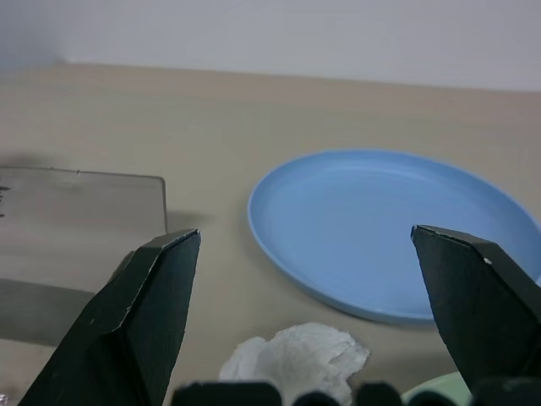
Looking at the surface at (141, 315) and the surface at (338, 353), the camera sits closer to the surface at (141, 315).
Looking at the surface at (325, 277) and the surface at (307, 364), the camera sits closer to the surface at (307, 364).
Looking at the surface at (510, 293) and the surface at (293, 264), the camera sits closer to the surface at (510, 293).
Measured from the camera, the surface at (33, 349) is 17.0 centimetres away.
